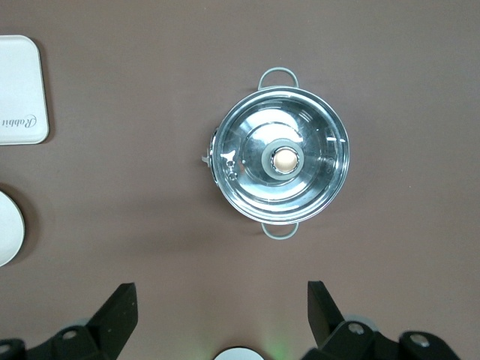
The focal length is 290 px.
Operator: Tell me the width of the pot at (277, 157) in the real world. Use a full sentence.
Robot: The pot at (277, 157) measures 241 mm across.
